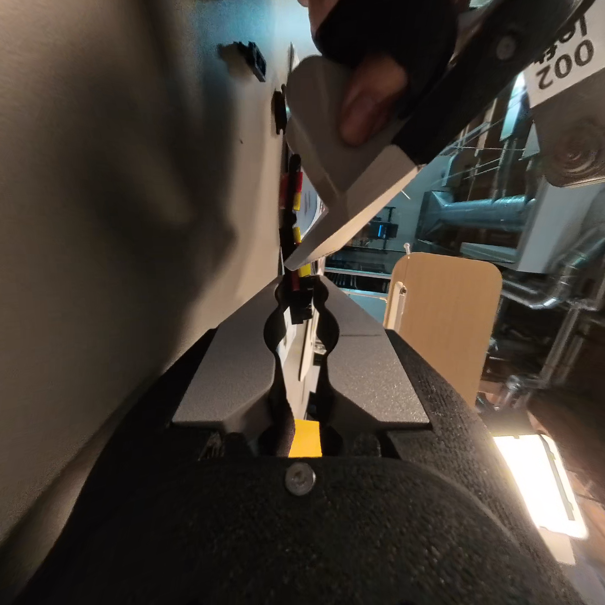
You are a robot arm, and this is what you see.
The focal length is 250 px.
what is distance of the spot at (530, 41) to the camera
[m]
0.072 meters

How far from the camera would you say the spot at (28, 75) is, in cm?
4.3 centimeters

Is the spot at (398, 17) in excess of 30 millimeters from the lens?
Yes

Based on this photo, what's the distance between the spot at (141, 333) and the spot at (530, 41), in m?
0.141 meters

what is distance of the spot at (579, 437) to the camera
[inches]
88.7 inches

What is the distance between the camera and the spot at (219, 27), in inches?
3.6 inches

